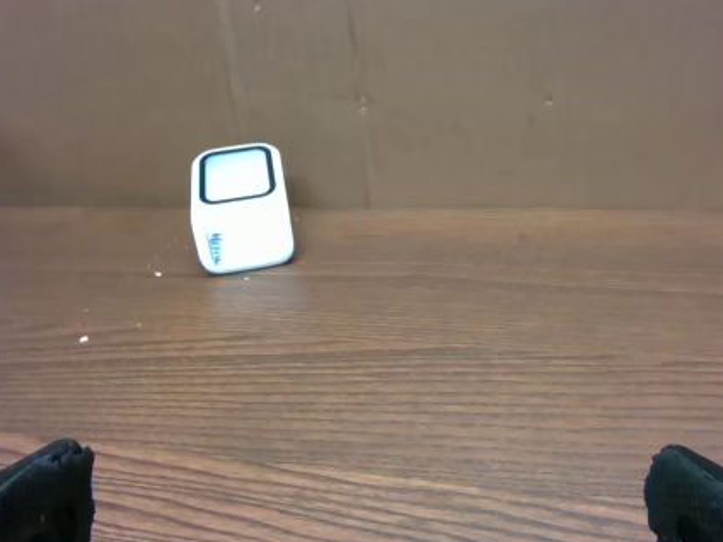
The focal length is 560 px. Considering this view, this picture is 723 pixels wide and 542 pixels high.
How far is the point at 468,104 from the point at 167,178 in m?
0.380

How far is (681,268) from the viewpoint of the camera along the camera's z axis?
46.0 cm

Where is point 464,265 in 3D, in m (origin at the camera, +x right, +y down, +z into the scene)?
(0.094, -0.005, 0.501)

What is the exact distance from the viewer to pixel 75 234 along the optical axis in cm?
66.0

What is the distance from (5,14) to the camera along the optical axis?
0.647 meters

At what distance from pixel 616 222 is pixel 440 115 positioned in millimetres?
210

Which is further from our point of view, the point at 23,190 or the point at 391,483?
the point at 23,190

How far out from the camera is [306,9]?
55.8 centimetres

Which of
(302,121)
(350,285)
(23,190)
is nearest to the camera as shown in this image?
(350,285)

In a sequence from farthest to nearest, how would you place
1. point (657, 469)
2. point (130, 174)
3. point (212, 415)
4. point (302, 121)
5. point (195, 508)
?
point (130, 174)
point (302, 121)
point (212, 415)
point (195, 508)
point (657, 469)

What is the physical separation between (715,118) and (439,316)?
0.338 metres

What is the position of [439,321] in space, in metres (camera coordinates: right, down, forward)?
(0.061, 0.039, 0.429)

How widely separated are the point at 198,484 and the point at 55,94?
571 mm

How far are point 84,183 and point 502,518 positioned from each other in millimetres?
676

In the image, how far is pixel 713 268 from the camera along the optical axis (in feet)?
1.492

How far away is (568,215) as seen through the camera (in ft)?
1.868

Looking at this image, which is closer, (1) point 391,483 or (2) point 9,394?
(1) point 391,483

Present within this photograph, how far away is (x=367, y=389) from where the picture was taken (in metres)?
0.369

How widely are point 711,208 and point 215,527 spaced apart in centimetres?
54.4

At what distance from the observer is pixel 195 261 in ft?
1.848

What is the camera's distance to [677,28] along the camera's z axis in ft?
1.581

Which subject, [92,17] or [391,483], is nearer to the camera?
[391,483]

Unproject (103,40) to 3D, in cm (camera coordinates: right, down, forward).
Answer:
(-29.1, -26.1, 63.1)
